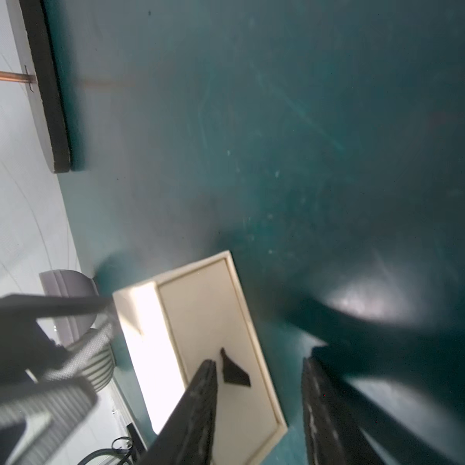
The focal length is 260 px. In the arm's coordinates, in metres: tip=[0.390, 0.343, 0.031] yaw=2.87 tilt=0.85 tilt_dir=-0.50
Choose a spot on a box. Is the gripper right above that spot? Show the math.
Box: at (209, 314)
Going straight down, the gripper lands at: (285, 351)
Error right in the image ~ -0.022 m
Error up in the image ~ 0.016 m
Image right, in the arm's axes = (cos(yaw), sin(yaw)) = (cos(2.87), sin(2.87)) = (-0.963, 0.268)
Image up, in the arm's axes = (-sin(yaw), cos(yaw)) = (-0.268, -0.963)
Move = error right * image right + error up * image up = -0.022 * (-0.963, 0.268) + 0.016 * (-0.268, -0.963) = (0.017, -0.021) m
New position = tip + move = (0.390, 0.343) + (0.017, -0.021) = (0.407, 0.322) m
Length of the move = sqrt(0.017**2 + (-0.021)**2) = 0.027 m
Lined up (within 0.02 m)? 0.027 >= 0.02, so no
